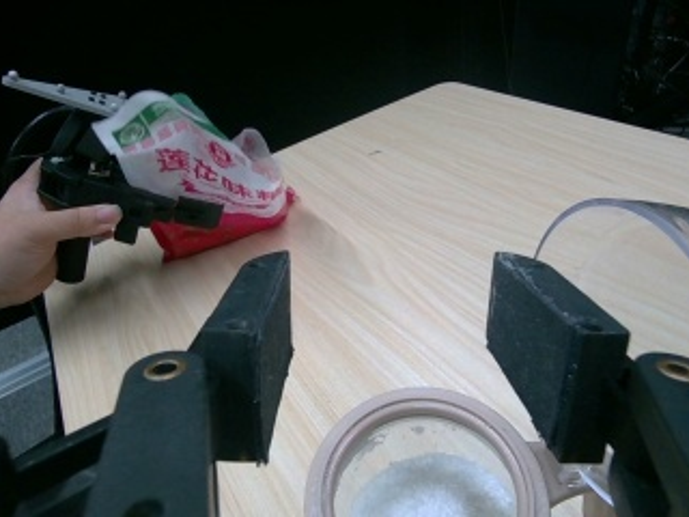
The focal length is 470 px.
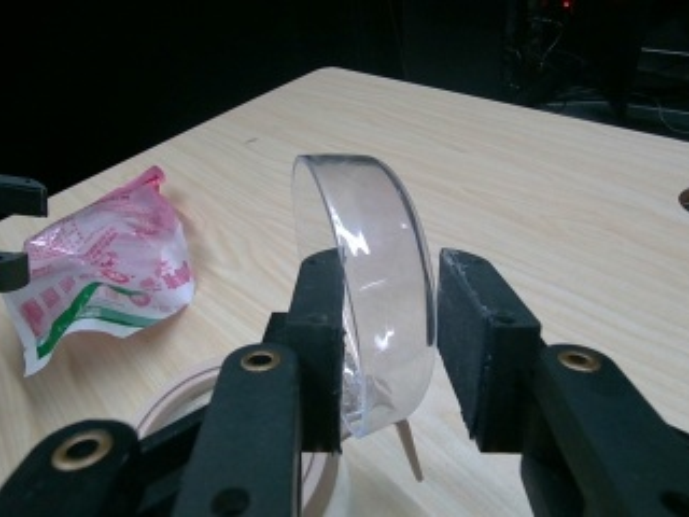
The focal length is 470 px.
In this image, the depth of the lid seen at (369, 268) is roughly 4 inches.
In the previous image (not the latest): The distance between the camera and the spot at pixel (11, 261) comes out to 14 inches.
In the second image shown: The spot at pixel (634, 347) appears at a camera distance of 11 inches.
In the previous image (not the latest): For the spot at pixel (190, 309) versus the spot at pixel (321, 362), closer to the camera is the spot at pixel (321, 362).
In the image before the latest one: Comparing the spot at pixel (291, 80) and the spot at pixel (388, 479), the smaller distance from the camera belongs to the spot at pixel (388, 479).
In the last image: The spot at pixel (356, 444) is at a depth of 10 inches.
